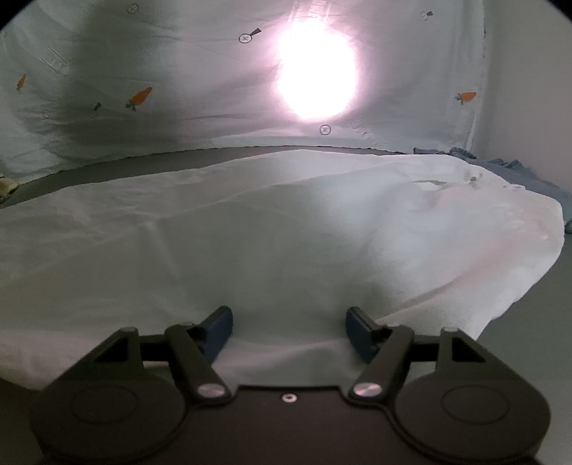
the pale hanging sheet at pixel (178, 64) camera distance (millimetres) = 462
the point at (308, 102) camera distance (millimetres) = 574
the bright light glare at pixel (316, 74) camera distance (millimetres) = 535
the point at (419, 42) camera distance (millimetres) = 473
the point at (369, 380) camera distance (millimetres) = 61
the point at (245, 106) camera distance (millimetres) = 563
